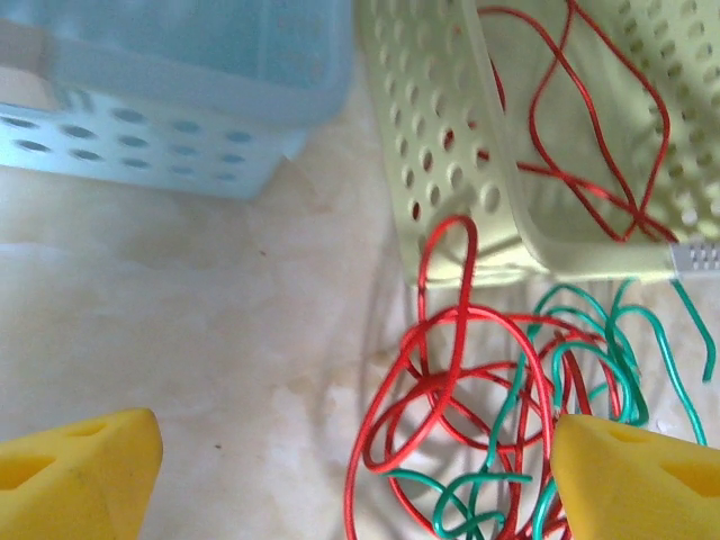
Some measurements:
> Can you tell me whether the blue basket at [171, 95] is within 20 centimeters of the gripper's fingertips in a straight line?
Yes
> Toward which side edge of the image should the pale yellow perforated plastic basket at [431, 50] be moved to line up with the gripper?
left
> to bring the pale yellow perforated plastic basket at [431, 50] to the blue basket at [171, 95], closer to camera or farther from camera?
closer
